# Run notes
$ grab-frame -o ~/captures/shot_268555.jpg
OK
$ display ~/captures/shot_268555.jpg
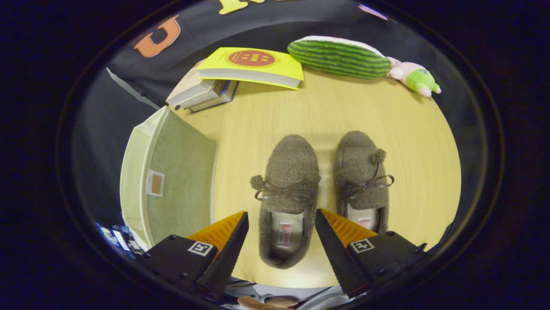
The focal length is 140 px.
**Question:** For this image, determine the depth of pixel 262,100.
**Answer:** Looking through the camera, pixel 262,100 is about 0.332 metres away.

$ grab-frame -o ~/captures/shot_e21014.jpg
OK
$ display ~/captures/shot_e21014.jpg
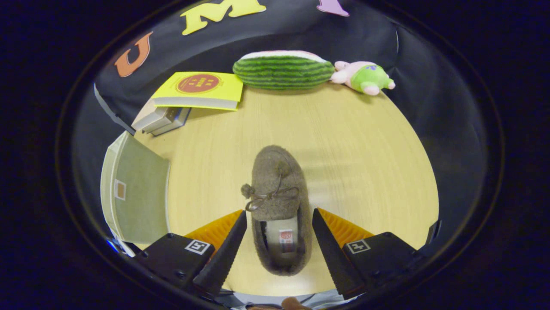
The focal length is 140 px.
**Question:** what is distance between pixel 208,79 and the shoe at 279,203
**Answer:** The distance separating pixel 208,79 and the shoe at 279,203 is roughly 0.442 metres.

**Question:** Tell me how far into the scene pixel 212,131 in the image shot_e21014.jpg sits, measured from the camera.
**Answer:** In camera coordinates, pixel 212,131 in the image shot_e21014.jpg has a depth of 0.323 metres.

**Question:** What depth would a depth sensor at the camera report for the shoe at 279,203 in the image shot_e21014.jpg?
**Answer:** The depth at the shoe at 279,203 in the image shot_e21014.jpg is 0.161 metres.

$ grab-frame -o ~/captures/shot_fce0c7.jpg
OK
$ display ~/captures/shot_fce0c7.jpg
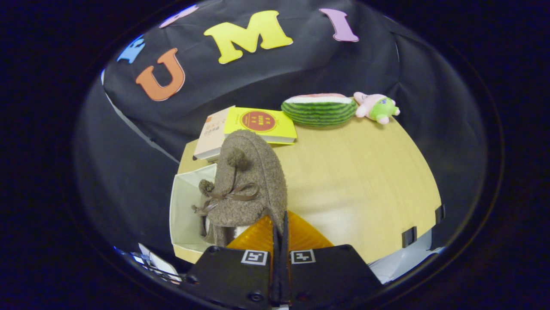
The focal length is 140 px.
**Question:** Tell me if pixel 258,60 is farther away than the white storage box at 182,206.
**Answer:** yes

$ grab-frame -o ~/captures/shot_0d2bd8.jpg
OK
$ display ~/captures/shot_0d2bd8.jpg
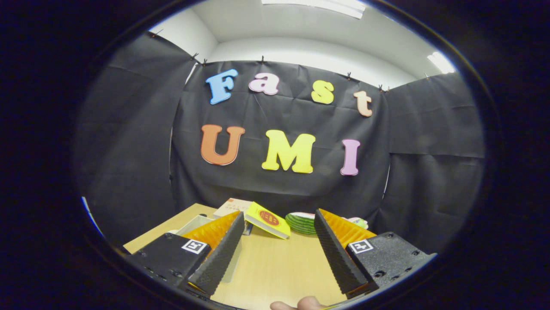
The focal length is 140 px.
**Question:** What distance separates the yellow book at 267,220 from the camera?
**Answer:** From the look of it, the yellow book at 267,220 is 0.631 metres from the camera.

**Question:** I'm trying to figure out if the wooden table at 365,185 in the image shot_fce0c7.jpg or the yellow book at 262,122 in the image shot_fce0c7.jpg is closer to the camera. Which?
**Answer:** For the wooden table at 365,185 in the image shot_fce0c7.jpg versus the yellow book at 262,122 in the image shot_fce0c7.jpg, closer to the camera is the wooden table.

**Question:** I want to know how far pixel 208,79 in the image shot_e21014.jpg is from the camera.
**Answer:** The camera is separated from pixel 208,79 in the image shot_e21014.jpg by 0.327 metres.

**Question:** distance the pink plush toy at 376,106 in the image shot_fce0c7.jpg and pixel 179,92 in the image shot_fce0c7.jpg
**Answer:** The estimated distance from pixel 179,92 in the image shot_fce0c7.jpg to the pink plush toy at 376,106 in the image shot_fce0c7.jpg is 0.916 metres.

